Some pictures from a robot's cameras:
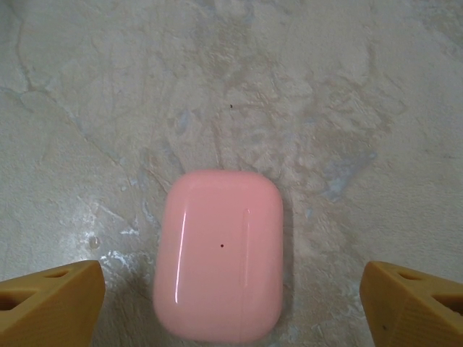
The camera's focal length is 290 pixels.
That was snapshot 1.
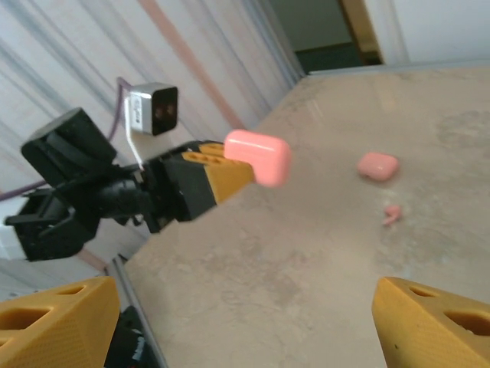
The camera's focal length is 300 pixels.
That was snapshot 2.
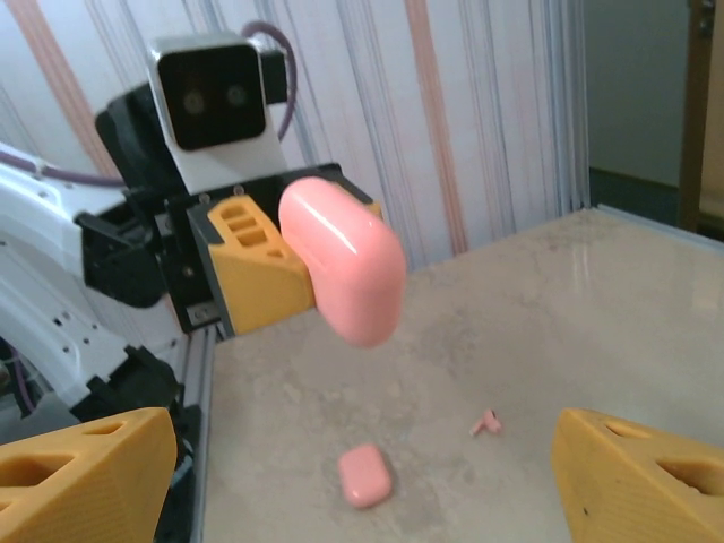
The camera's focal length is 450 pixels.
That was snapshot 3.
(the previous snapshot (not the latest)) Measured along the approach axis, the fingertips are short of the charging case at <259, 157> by 166 mm.
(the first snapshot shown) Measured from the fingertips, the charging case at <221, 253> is 8 mm away.
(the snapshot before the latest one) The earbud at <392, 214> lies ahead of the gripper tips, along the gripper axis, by 278 mm.
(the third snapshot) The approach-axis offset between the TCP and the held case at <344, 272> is 44 mm.
